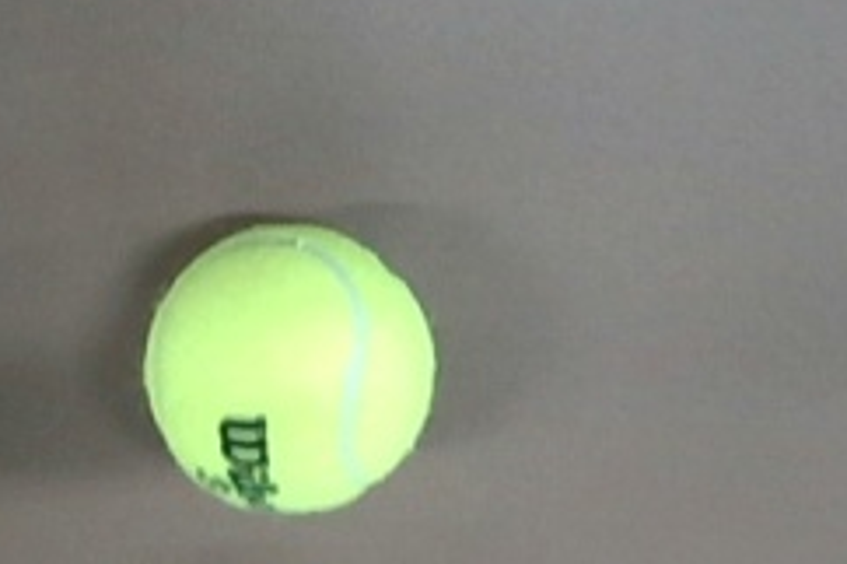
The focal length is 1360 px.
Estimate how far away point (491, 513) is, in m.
0.371
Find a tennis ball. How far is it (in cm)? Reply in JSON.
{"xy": [288, 362], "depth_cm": 29.2}
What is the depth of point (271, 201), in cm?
33.7
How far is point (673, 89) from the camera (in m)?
0.331
